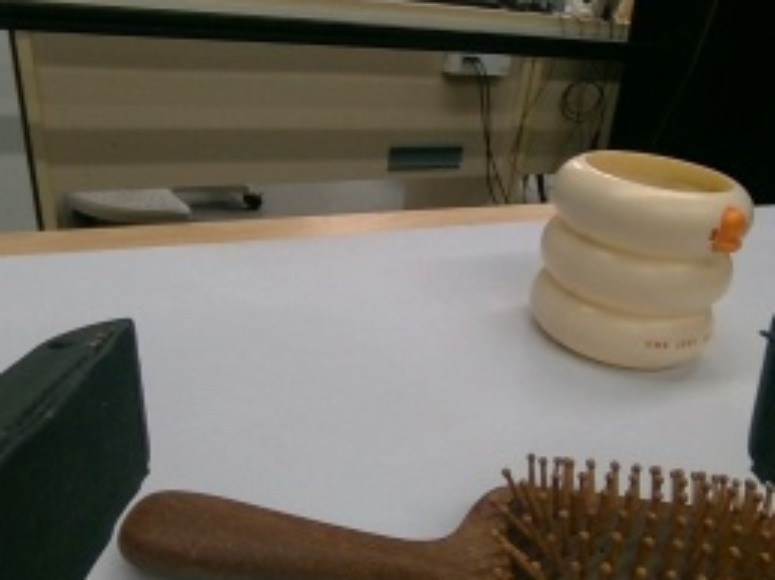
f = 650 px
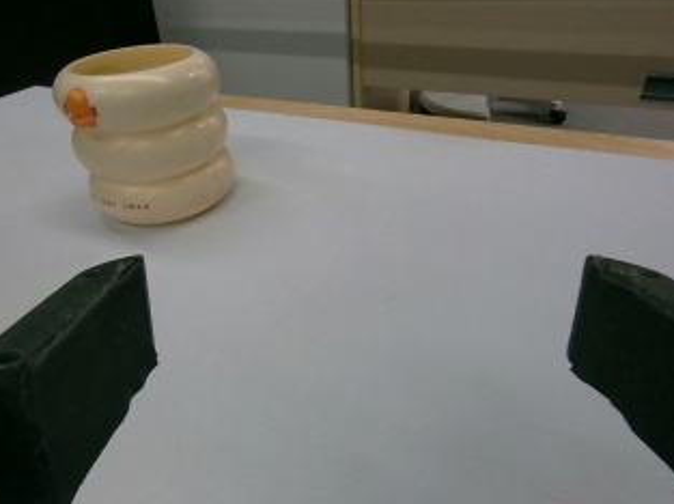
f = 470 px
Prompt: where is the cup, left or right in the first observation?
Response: right

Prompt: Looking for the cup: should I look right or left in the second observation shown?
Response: left

